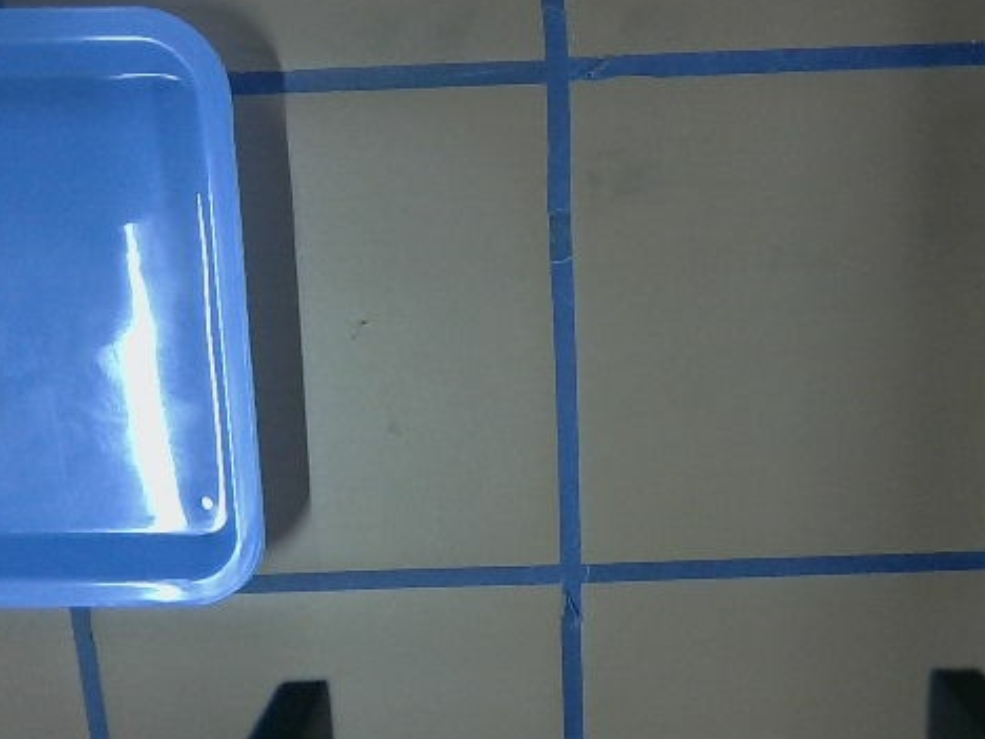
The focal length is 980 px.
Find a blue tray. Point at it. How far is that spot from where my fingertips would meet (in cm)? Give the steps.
Where the fingertips would meet: pixel (623, 695), depth ≈ 16.0 cm
Blue tray: pixel (57, 180), depth ≈ 44.0 cm
Ahead = object depth - fingertip depth = 44.0 - 16.0 = 28.0 cm
Right of the fingertips ≈ -23.4 cm
Down from the fingertips ≈ -13.1 cm
Distance = √(ahead² + right² + down²) = √(28.0² + (-23.4)² + (-13.1)²) = 38.8 cm
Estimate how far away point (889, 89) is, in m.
0.429
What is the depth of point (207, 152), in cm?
41.1
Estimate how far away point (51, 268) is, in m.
0.449
